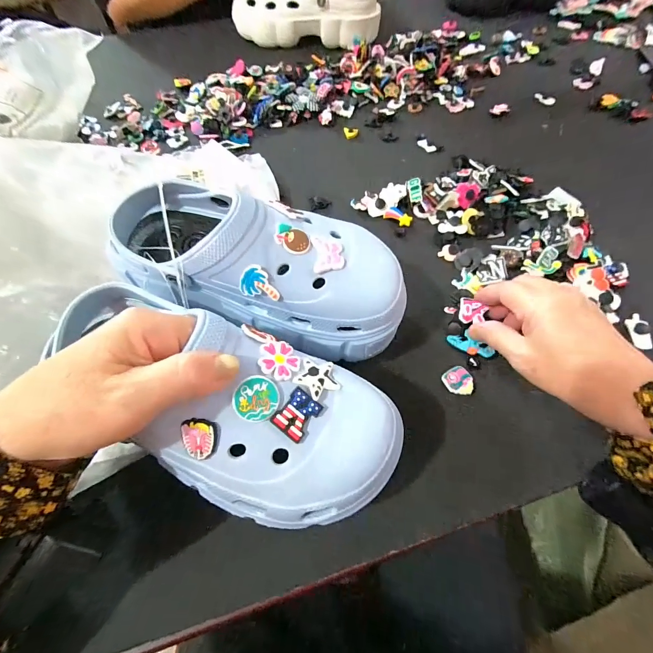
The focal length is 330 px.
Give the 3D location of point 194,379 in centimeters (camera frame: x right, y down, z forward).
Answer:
(-6.4, 2.5, 15.8)

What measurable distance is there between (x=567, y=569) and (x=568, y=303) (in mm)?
556

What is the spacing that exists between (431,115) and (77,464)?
0.581m

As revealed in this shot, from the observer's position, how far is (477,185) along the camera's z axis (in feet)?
1.265

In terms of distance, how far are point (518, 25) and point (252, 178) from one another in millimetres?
661

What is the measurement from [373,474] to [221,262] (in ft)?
0.541

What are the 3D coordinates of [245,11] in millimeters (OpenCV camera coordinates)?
(-146, -569, 593)

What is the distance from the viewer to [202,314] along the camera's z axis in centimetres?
18.7

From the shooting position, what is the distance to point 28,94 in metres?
0.377

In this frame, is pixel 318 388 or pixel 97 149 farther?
pixel 97 149

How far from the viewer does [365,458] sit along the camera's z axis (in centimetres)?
18.6

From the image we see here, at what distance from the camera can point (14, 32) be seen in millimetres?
407

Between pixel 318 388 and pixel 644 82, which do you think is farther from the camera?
pixel 644 82

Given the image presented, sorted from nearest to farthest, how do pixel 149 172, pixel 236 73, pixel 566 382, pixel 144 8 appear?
pixel 566 382
pixel 149 172
pixel 236 73
pixel 144 8

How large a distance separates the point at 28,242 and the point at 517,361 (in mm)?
436

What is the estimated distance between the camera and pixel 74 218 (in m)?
0.330

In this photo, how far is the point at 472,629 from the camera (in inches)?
14.19

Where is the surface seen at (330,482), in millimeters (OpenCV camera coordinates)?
(2, 87, 182)

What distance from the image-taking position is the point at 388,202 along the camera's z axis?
15.27 inches

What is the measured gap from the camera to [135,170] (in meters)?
0.341

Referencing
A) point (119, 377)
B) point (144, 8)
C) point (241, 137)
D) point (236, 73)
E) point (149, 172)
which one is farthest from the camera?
point (144, 8)

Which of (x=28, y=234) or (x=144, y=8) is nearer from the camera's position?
(x=28, y=234)

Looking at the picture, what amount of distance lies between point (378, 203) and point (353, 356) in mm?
210
